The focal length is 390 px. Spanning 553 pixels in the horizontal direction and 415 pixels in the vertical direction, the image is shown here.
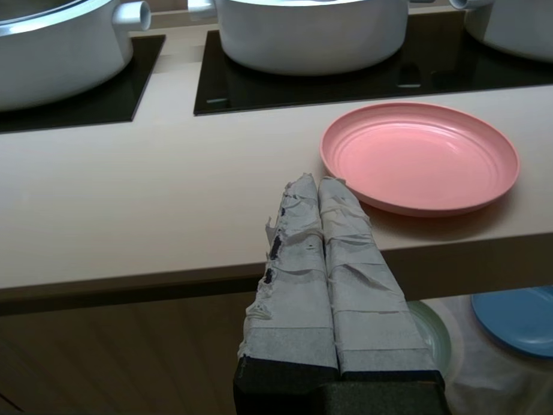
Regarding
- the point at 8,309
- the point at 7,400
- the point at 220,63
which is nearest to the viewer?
the point at 8,309

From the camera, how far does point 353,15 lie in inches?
20.44

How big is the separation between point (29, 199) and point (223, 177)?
0.686ft

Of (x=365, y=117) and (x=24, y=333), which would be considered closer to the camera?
(x=24, y=333)

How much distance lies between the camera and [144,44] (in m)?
0.766

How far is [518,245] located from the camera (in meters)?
0.342

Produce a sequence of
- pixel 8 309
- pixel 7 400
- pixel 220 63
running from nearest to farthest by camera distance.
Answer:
1. pixel 8 309
2. pixel 7 400
3. pixel 220 63

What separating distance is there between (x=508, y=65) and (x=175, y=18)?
651mm

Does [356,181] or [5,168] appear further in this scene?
[5,168]

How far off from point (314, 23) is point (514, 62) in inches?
13.05

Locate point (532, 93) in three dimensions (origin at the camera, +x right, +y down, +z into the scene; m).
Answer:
(0.353, -0.157, 0.527)

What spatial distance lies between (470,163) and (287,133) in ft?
0.691

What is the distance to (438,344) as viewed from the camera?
68.8 centimetres

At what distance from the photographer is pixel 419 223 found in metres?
0.349

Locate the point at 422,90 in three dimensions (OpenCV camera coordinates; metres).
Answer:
(0.207, -0.166, 0.548)

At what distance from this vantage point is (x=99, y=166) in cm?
45.7

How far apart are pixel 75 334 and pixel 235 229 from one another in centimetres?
18.5

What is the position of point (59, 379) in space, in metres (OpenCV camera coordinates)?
(-0.239, 0.189, 0.426)

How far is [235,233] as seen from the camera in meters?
0.360

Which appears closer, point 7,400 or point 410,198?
point 410,198

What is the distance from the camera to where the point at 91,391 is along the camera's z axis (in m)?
0.449

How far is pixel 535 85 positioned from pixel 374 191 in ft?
1.157

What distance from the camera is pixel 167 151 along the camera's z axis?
471 mm
